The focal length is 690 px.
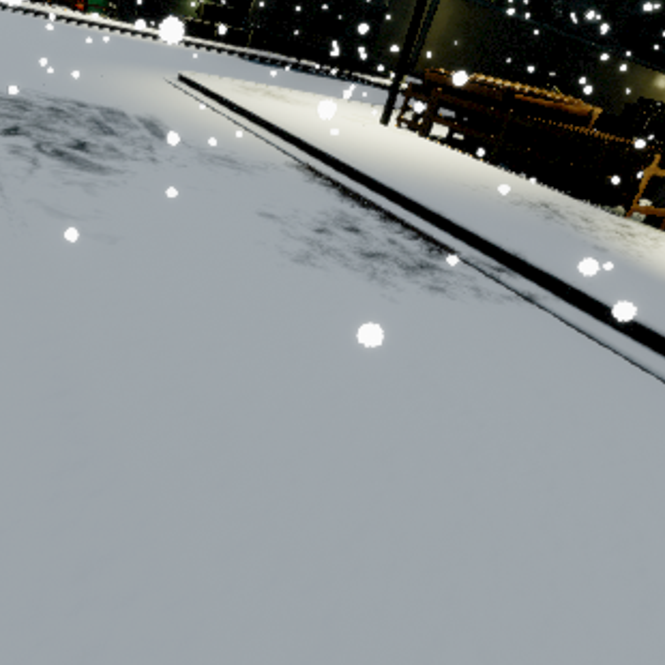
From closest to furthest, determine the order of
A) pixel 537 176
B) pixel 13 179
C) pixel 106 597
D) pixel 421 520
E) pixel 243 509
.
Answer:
1. pixel 106 597
2. pixel 243 509
3. pixel 421 520
4. pixel 13 179
5. pixel 537 176

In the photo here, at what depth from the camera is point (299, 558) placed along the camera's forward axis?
10.6ft

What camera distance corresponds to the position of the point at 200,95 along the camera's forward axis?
55.5ft

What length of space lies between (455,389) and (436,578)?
2155 millimetres

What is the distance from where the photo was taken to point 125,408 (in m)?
3.85

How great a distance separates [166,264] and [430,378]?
248cm

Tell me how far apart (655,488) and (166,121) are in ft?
35.3

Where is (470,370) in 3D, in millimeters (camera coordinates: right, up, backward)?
(1049, -294, -5852)

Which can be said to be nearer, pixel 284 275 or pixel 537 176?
pixel 284 275

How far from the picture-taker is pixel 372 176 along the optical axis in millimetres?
11167

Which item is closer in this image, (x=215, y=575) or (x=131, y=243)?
(x=215, y=575)

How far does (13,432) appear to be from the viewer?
10.9ft

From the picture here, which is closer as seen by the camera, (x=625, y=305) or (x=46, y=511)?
(x=46, y=511)

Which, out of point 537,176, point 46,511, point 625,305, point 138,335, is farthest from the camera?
point 537,176

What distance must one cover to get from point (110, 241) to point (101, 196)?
1.49 meters

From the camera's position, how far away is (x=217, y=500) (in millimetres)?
3384

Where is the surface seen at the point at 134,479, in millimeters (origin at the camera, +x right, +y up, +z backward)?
(-1002, -735, -3328)

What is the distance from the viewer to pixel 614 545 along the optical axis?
418 cm

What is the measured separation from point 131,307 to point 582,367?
4.01 meters

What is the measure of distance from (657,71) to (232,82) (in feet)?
59.5

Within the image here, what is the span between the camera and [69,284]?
510cm

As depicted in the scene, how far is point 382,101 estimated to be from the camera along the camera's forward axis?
96.1 feet

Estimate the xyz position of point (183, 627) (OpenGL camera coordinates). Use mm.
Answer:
(-595, -1154, -2656)
